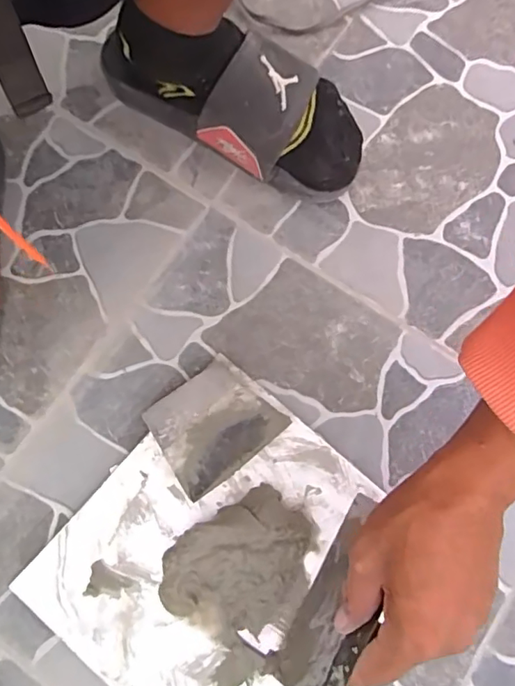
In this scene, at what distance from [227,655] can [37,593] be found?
0.503ft

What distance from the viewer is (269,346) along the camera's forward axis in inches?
18.17

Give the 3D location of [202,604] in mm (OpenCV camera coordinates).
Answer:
(-42, 199, 383)

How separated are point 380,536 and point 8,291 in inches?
15.11

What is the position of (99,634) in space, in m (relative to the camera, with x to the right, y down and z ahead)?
(-0.121, 0.223, 0.385)

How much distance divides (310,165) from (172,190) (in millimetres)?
134

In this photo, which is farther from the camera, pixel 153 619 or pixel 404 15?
pixel 404 15

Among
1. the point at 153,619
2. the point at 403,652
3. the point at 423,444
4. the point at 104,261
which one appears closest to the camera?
the point at 403,652

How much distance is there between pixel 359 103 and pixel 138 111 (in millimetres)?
216

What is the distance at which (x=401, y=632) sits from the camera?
25.5 centimetres

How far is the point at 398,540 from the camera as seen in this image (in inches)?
10.44

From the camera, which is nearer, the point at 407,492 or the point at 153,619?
the point at 407,492

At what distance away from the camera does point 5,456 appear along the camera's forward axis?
1.415ft

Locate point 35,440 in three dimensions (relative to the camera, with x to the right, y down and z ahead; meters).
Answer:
(-0.187, 0.083, 0.436)

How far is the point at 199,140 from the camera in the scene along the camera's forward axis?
512 millimetres

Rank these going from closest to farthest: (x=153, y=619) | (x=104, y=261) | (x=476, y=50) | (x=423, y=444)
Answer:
(x=153, y=619) → (x=423, y=444) → (x=104, y=261) → (x=476, y=50)

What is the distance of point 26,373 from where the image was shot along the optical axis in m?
0.452

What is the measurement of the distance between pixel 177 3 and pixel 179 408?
291mm

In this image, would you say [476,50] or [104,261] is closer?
[104,261]

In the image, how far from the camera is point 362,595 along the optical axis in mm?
294

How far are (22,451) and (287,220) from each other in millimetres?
312

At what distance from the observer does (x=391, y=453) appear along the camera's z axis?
1.422 ft

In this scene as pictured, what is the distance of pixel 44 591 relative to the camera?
392 mm
